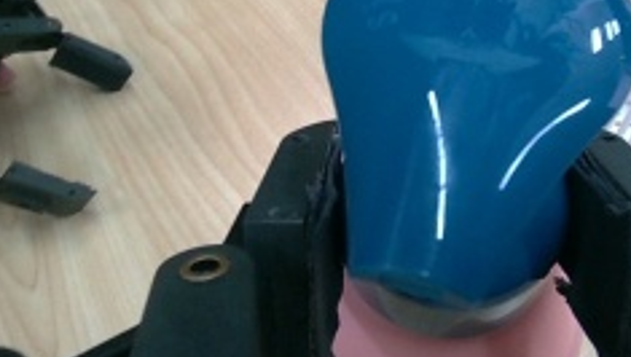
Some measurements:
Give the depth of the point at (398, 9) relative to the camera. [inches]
Around 3.0 in

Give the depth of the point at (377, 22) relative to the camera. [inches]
Around 3.0 in

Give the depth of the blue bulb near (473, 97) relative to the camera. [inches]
Around 2.8 in

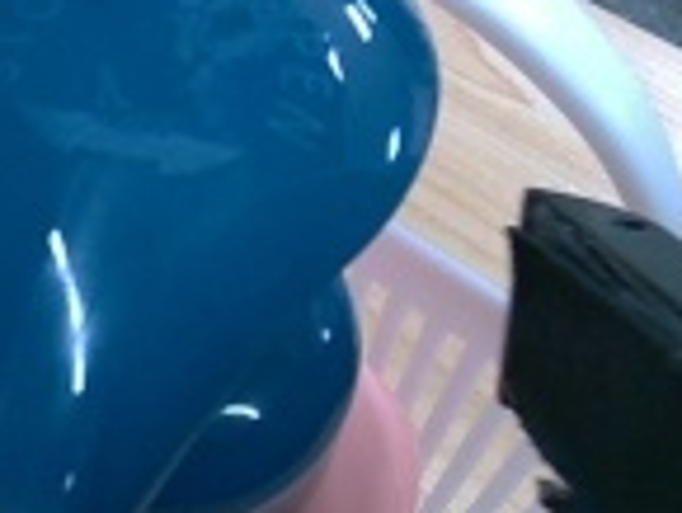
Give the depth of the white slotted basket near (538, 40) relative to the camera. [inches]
Around 4.4 in

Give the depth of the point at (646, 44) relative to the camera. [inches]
Around 12.3 in

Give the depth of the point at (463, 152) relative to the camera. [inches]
Around 11.1 in

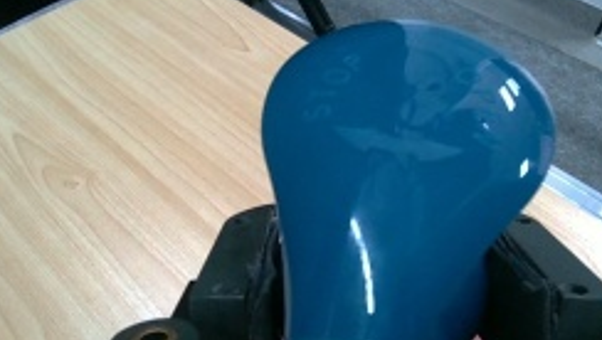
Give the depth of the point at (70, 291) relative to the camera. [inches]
Around 11.4 in

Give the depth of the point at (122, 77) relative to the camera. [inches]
Around 15.7 in

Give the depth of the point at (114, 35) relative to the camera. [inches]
Around 16.9 in

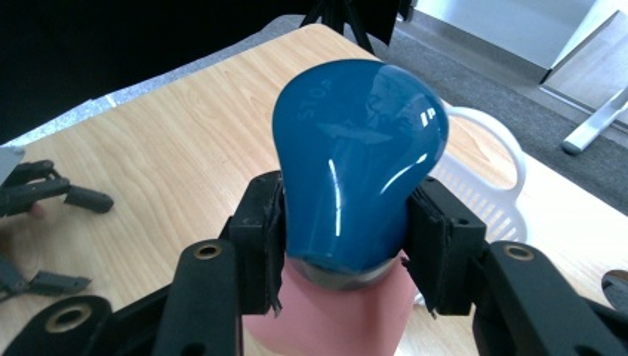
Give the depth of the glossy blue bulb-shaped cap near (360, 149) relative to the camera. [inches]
Around 2.9 in

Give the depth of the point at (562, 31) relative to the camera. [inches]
Around 49.7 in

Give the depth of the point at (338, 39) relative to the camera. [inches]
Around 21.1 in

